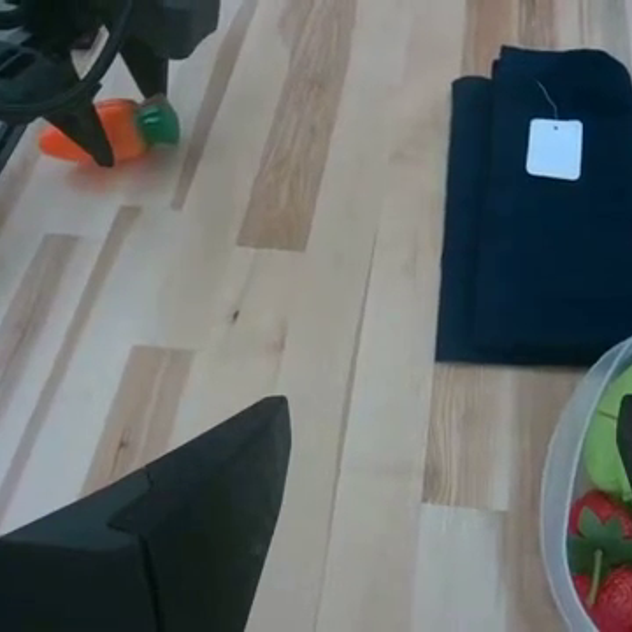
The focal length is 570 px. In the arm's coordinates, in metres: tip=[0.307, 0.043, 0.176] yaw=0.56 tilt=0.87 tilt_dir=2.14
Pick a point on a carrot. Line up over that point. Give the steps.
Carrot: at (141, 125)
Going straight down, the gripper lands at: (431, 549)
Offset right in the image ≈ -0.192 m
Offset up in the image ≈ 0.267 m
Image right, in the arm's axes = (cos(yaw), sin(yaw)) = (cos(0.56), sin(0.56)) = (0.847, 0.531)
Image up, in the arm's axes = (-sin(yaw), cos(yaw)) = (-0.531, 0.847)
Move = offset right × image right + offset up × image up = -0.192 × (0.847, 0.531) + 0.267 × (-0.531, 0.847) = (-0.304, 0.124) m
Target = tip + move = (0.307, 0.043) + (-0.304, 0.124) = (0.003, 0.167) m
Distance to move = √((-0.304)² + 0.124²) = 0.328 m
Lined up already (within 0.02 m)? 0.328 ≥ 0.02, so no
